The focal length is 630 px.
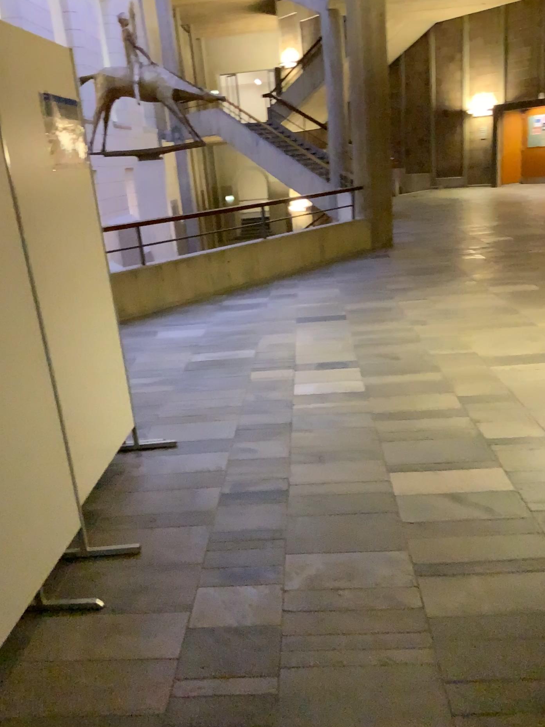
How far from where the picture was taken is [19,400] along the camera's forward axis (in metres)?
2.02

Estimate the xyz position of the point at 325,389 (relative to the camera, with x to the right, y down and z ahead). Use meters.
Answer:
(0.33, 0.16, 3.91)

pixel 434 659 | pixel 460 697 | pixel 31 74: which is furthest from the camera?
pixel 31 74

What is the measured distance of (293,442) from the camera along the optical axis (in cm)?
325

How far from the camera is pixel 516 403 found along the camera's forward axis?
3446 millimetres

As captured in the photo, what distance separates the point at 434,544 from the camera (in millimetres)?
2310

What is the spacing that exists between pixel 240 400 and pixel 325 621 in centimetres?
200

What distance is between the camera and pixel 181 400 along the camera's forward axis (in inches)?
155

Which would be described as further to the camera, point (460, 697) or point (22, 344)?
point (22, 344)

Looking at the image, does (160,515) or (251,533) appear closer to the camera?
(251,533)

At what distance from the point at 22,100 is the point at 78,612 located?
1.81 m

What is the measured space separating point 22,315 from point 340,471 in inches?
61.5

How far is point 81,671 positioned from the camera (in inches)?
73.5

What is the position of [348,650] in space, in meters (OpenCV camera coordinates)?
(0.22, 0.85, 1.86)

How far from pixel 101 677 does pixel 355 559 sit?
0.93m

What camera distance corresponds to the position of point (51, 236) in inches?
96.4

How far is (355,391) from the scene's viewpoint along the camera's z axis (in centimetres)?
383

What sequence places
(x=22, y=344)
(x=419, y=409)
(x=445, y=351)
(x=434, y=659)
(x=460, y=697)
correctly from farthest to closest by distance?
(x=445, y=351), (x=419, y=409), (x=22, y=344), (x=434, y=659), (x=460, y=697)

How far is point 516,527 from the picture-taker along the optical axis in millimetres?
2367

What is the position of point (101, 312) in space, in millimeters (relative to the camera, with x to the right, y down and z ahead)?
(-828, -247, 3029)

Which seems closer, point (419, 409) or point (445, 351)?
point (419, 409)

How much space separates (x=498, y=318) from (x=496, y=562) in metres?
3.11

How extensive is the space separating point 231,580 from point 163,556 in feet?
1.02
